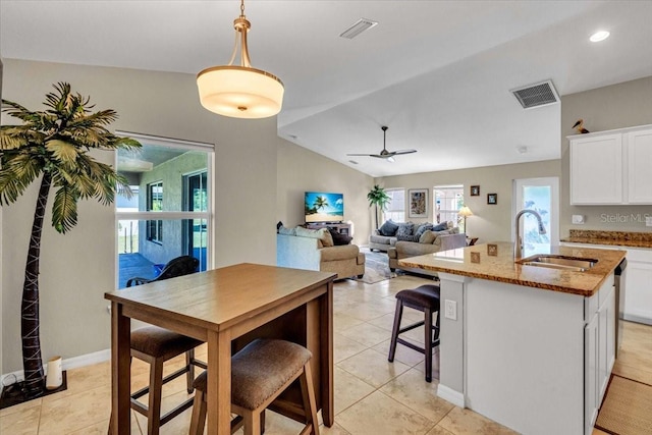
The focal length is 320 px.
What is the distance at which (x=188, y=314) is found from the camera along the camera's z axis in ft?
4.05

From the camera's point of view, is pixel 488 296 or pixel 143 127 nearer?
pixel 488 296

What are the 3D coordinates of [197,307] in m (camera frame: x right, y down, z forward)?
(-0.54, 0.37, 1.32)

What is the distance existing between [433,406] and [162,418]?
64.9 inches

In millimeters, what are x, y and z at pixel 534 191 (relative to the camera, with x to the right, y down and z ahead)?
(5029, -639, 7617)

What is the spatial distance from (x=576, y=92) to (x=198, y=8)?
455 cm

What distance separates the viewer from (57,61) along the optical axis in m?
2.43

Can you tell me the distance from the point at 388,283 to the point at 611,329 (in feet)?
10.6

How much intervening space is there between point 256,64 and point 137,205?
68.9 inches

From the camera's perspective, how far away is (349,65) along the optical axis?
3.27 meters

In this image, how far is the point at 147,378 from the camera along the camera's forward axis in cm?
244

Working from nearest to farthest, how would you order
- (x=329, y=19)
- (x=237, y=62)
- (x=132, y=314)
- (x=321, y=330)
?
(x=132, y=314) < (x=321, y=330) < (x=329, y=19) < (x=237, y=62)

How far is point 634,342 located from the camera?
3035 millimetres

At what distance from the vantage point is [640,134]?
351 cm

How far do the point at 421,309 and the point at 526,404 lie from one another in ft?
2.80

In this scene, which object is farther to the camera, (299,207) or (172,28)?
(299,207)

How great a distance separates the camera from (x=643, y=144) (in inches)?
138

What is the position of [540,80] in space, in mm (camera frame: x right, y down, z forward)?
(2771, -1764, 4078)

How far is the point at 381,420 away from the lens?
1940 millimetres

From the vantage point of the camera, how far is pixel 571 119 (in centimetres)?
413

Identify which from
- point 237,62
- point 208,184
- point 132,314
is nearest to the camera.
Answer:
point 132,314

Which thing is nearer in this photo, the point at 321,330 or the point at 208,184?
the point at 321,330

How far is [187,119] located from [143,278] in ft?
5.23
